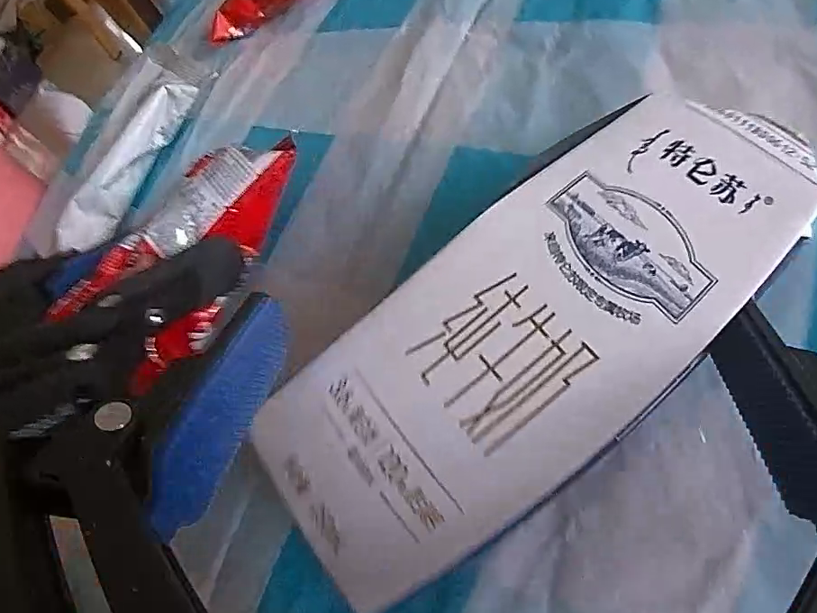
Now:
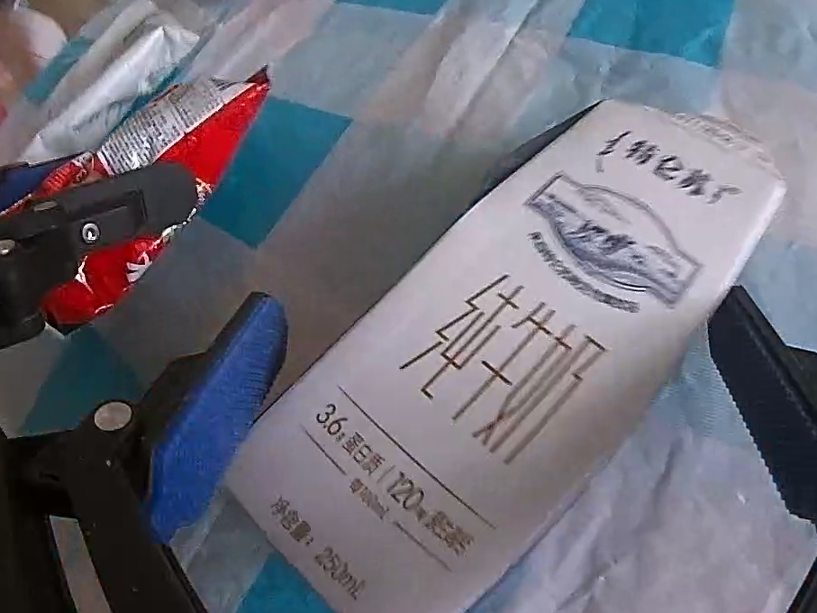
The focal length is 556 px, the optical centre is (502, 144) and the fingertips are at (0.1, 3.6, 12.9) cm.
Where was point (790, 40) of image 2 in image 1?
out of view
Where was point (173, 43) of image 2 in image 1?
[176, 98]
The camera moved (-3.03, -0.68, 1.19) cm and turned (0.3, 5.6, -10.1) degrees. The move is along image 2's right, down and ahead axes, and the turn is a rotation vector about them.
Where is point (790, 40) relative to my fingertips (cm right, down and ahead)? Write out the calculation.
Same point in image 1: out of view, so can't triangulate
Estimated depth ≈ 17.5 cm
Right of the camera ≈ 10.2 cm
Down from the camera ≈ -3.7 cm
Offset = (right, down, depth) − fingertips = (10.2, -3.7, 17.5) − (0.1, 3.6, 12.9) = (10.1, -7.3, 4.6) cm
Would the fingertips close on that exact spot? no
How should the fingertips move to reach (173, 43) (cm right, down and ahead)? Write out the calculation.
Same point in image 1: (176, 98)
Lens distortion: large, but it has little effect on this depth
Without the rotation = (176, 98) rotated by (-0.3, -5.6, 10.1) degrees = (113, 33)
Shift in x = 113 − 173 = -60 px
Pixels from centre = 113 − 502 = -389 px
Depth = (focal length × move right − pixels from centre × move ahead) / shift = (556 × (-3.03) − (-389) × 1.19) / (-60) = (-1684.68 − (-462.91)) / (-60) = -1221.77 / (-60) = 20.4 cm
Right of the camera ≈ -14.0 cm
Down from the camera ≈ -4.3 cm
Offset = (right, down, depth) − fingertips = (-14.0, -4.3, 20.4) − (0.1, 3.6, 12.9) = (-14.1, -7.9, 7.5) cm
Would the fingertips close on that exact spot? no
